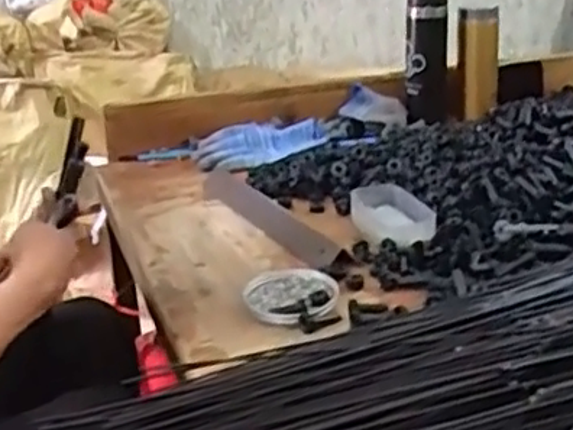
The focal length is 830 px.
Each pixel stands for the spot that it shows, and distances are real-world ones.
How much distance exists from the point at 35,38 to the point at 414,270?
1.61m

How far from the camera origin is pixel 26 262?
70.4 cm

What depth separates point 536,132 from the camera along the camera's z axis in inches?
43.11

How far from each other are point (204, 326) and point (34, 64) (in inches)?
61.41

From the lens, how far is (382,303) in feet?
2.58

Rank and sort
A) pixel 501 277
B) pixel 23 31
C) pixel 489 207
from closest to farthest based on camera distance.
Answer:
pixel 501 277 < pixel 489 207 < pixel 23 31

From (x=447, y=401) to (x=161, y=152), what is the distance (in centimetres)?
73.0

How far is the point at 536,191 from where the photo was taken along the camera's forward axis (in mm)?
922

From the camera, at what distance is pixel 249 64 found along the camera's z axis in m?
2.61

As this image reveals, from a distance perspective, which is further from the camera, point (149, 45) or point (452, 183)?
point (149, 45)

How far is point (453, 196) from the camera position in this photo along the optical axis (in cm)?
92.8

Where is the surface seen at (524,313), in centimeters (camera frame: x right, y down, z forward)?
(18.2, 7.5, 64.1)

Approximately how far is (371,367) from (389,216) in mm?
365

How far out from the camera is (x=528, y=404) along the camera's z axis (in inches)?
22.42

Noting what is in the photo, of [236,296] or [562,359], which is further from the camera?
[236,296]

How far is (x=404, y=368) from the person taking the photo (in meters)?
0.60

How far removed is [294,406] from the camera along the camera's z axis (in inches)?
22.75

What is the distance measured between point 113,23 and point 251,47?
1.718ft

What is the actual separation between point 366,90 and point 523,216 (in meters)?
0.44

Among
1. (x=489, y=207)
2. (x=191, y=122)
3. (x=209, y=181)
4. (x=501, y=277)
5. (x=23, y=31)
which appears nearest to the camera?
(x=501, y=277)

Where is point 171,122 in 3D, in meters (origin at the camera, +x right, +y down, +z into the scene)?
(-0.168, -0.136, 1.214)

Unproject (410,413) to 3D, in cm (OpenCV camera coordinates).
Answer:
(8.3, 13.3, 56.8)

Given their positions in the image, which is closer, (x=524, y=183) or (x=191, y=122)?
(x=524, y=183)
